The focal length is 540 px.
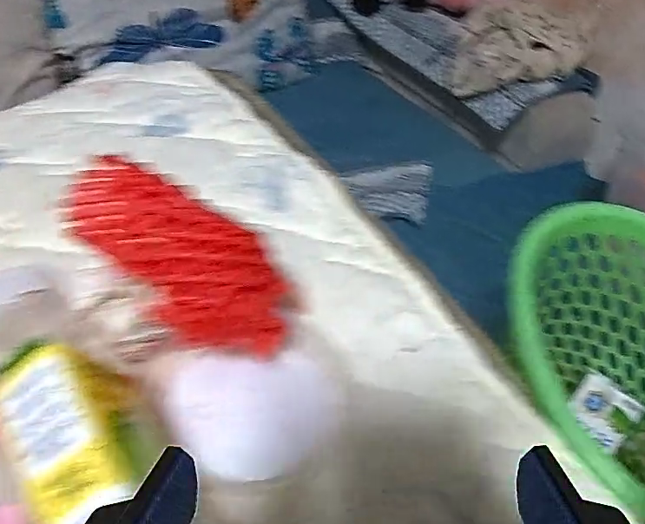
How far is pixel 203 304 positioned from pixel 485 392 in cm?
14.3

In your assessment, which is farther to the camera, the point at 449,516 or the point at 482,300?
the point at 482,300

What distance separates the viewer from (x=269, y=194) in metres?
0.351

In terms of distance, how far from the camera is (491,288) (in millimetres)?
726

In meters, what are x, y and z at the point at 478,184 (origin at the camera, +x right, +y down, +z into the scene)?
(0.274, -0.141, 0.914)

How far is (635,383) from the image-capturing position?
1.428 ft

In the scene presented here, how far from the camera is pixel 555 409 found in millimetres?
237

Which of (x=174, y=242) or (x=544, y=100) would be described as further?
(x=544, y=100)

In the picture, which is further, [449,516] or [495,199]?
[495,199]

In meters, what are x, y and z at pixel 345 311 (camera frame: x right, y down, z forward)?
(0.012, 0.026, 0.281)

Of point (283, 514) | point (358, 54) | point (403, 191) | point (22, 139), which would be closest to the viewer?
point (283, 514)

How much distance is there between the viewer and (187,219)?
21.3cm

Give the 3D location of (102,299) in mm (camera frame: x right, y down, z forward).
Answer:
(-93, 14, 213)

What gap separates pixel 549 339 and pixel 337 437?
296 mm

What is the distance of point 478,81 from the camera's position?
92.5cm

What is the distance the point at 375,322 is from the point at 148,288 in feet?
0.394

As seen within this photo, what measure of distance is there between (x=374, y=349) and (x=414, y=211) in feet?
1.911

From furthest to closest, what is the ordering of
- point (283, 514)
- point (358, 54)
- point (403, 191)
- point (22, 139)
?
point (358, 54) > point (403, 191) > point (22, 139) > point (283, 514)

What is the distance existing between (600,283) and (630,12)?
0.747 m

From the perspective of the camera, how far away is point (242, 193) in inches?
13.90

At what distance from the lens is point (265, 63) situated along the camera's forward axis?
3.653 ft

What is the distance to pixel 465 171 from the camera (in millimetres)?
953

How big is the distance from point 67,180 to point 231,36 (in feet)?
2.630
